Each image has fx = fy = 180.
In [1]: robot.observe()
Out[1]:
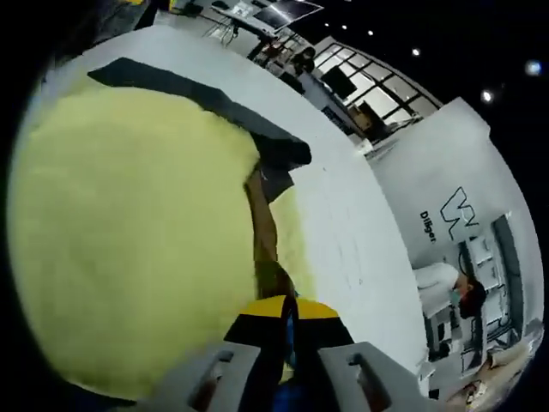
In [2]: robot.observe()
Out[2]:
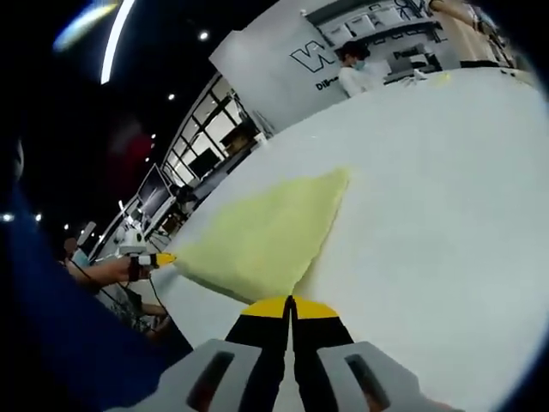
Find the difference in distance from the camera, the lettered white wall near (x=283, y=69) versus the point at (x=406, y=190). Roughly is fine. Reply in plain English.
Roughly 76 inches farther from the camera.
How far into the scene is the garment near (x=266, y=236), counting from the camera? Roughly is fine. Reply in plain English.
10 inches.
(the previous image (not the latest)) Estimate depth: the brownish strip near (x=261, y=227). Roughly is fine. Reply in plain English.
Somewhere near 7 inches.
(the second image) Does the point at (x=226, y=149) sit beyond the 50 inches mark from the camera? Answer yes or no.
Yes.
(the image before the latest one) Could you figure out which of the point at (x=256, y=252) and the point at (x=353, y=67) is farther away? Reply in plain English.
That's the point at (x=353, y=67).
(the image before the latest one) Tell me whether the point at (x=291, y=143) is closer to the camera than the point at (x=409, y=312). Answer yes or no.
Yes.
